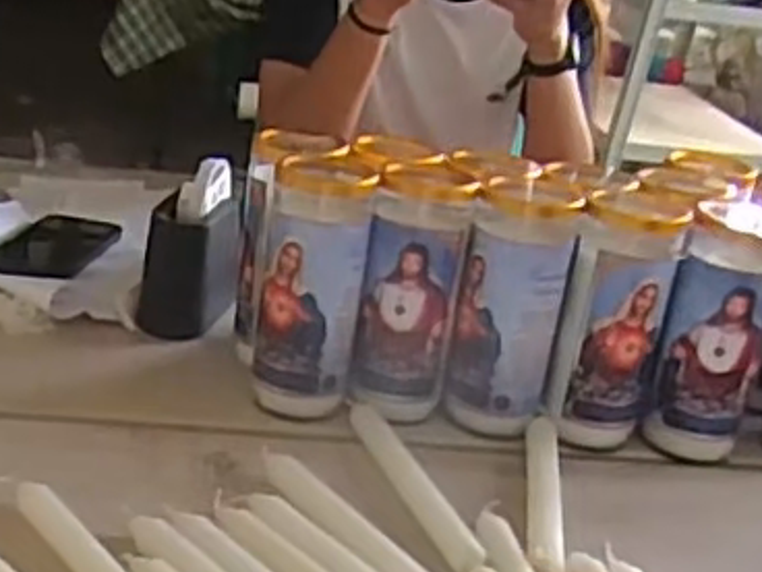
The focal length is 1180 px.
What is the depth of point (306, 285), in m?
0.818
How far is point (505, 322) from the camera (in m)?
0.840
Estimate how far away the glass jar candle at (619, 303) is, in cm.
85.5
